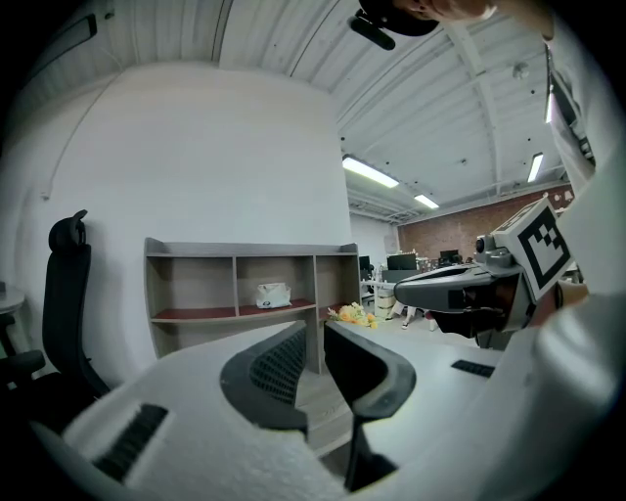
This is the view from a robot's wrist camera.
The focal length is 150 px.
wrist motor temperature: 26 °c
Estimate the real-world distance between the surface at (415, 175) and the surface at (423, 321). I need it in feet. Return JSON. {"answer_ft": 9.3}
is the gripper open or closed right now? it's open
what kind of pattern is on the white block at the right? it has a black and white square marker pattern, like a fiducial tag.
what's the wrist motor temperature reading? the wrist motor is reading 26 °c.
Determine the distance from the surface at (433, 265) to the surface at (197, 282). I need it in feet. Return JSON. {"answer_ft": 9.7}
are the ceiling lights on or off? the ceiling lights are on.
